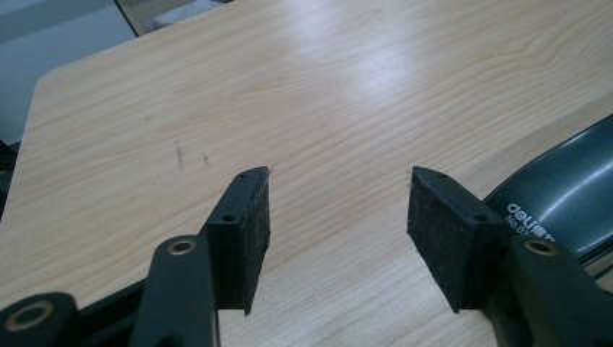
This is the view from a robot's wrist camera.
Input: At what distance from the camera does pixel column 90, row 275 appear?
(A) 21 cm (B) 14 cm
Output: A
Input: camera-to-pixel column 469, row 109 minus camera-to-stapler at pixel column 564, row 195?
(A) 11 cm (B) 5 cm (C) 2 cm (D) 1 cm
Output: A
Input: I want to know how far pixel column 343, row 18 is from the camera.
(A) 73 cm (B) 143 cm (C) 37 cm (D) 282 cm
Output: C
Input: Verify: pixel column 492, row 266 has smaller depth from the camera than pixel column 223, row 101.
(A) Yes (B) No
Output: A
